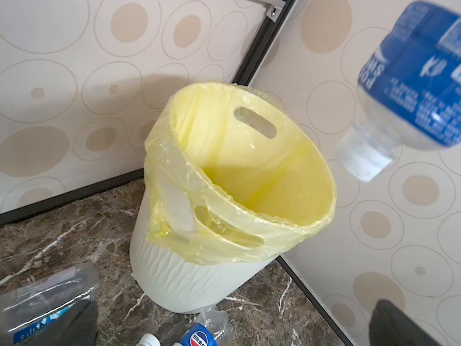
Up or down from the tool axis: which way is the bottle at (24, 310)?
In the gripper's frame, pointing straight at the bottle at (24, 310) requires the gripper to move down.
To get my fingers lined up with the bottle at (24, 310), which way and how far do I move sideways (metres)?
0.263 m to the left, approximately.
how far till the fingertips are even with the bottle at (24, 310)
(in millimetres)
Approx. 175 mm.
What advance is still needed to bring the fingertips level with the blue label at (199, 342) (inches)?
Something like 7.6 in.
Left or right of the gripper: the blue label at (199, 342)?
Should be left.
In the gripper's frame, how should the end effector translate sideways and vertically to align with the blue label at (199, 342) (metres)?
It's 0.048 m to the left and 0.328 m down in the gripper's frame.
